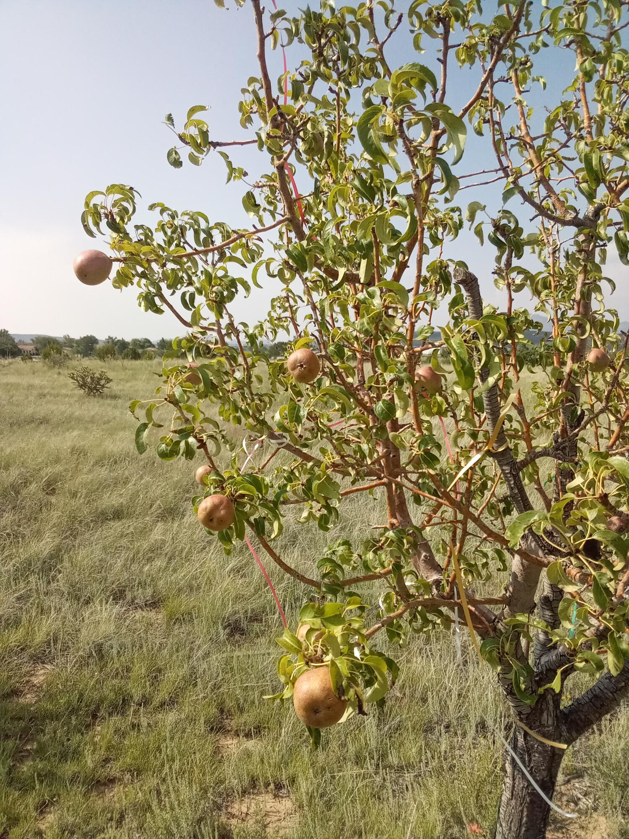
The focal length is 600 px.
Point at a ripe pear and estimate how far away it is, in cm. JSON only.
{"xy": [317, 699], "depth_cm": 70.9}
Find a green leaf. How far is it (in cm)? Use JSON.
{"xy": [450, 126], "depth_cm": 70.0}
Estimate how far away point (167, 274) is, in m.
1.03
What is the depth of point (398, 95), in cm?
70.8
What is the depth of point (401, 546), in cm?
103.6
